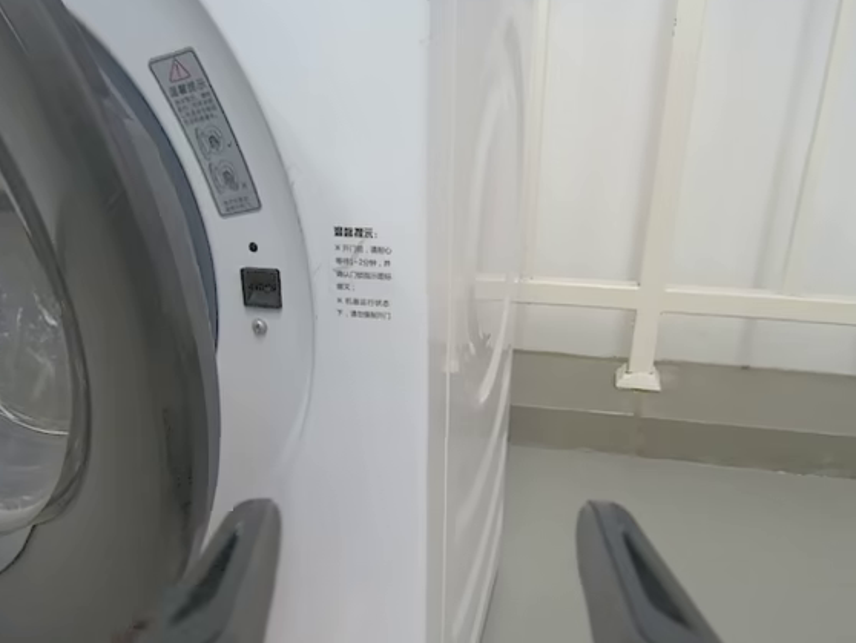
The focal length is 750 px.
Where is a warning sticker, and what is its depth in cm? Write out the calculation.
Pixel: (177, 68)
Opposite edges: (170, 54), (245, 212)
Size in pixels = √((245 - 170)² + (212 - 54)²) = 175 px
True size ≈ 8.4 cm
Distance from the camera = focal length × true size / size in pixels = 750 × 8.4 / 175 = 36.0 cm
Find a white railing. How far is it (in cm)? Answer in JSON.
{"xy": [646, 298], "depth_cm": 115.7}
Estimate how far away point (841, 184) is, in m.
1.12
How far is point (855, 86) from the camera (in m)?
1.06
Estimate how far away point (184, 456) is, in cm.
33.8
